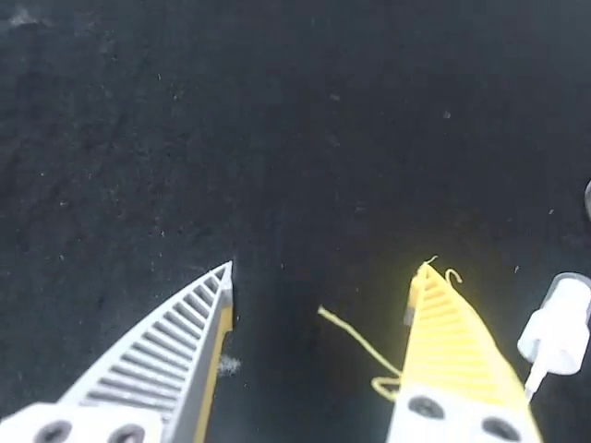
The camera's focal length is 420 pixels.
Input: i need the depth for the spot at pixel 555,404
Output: Close to 0.175 m.
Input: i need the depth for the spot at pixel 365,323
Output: Close to 0.179 m.
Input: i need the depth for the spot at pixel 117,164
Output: Close to 0.194 m.
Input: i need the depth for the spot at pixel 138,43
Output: Close to 0.225 m.
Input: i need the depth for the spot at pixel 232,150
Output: Close to 0.207 m.
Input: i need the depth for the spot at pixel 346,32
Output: Close to 0.253 m.
